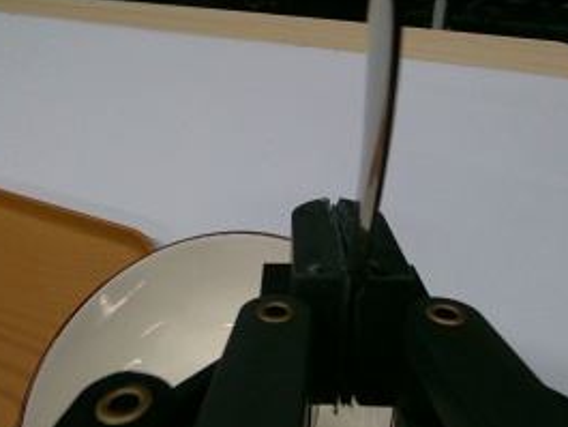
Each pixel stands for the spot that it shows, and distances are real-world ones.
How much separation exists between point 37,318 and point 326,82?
0.860 ft

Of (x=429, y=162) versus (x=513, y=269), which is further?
(x=429, y=162)

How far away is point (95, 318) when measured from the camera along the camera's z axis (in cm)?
16.7

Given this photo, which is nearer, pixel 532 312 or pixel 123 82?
pixel 532 312

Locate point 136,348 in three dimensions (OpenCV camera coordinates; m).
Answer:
(-0.055, 0.050, 0.175)

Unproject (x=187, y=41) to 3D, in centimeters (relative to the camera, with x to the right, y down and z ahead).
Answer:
(-9.3, -16.5, 44.4)

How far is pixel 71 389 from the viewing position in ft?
0.511

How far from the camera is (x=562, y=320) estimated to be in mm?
220

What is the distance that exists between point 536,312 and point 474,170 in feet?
0.326

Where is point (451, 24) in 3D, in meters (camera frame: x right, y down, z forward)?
(0.656, -0.740, 1.797)

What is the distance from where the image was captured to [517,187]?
0.277 m

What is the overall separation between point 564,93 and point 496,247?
0.162m

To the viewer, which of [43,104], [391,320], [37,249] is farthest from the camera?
[43,104]

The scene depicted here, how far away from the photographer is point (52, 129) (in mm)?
372

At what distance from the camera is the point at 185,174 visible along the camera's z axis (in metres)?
0.318

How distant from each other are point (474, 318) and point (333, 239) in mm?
30

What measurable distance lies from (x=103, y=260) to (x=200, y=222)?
5.9cm

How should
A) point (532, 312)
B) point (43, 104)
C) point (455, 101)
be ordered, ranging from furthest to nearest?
1. point (43, 104)
2. point (455, 101)
3. point (532, 312)

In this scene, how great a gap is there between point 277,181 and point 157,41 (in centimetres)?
24.2

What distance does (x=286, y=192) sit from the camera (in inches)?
11.64

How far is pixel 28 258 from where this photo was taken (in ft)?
0.905

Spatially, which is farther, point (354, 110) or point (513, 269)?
point (354, 110)

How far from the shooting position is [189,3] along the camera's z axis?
4.891 feet
